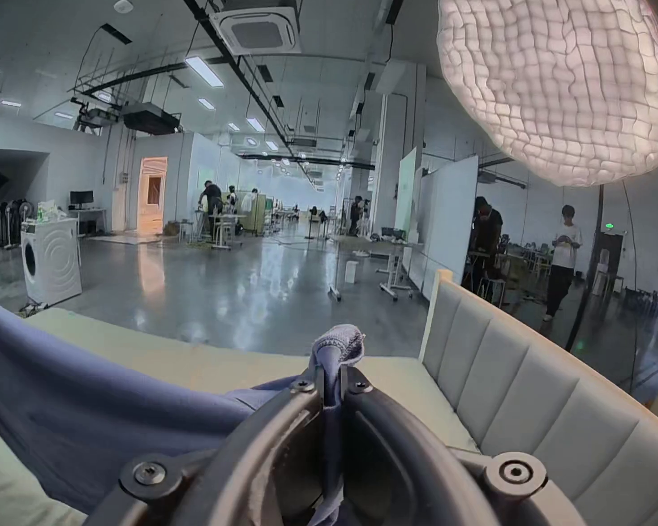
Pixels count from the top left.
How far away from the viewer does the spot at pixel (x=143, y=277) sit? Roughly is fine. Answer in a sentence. The image puts the spot at pixel (x=143, y=277) at a depth of 304 cm.
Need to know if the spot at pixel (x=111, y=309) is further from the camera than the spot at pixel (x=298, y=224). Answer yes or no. No.
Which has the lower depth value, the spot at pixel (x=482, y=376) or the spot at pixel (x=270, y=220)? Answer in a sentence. The spot at pixel (x=482, y=376) and the spot at pixel (x=270, y=220) differ in depth, and the closer of them is the spot at pixel (x=482, y=376).
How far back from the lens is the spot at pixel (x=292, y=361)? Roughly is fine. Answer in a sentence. The camera sees the spot at pixel (x=292, y=361) at a depth of 92 cm.
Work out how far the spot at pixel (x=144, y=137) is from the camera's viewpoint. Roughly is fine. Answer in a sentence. The spot at pixel (x=144, y=137) is at a depth of 564 cm.
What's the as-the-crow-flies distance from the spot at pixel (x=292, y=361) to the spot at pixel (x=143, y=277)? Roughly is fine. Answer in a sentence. The Euclidean distance from the spot at pixel (x=292, y=361) to the spot at pixel (x=143, y=277) measures 330 cm.
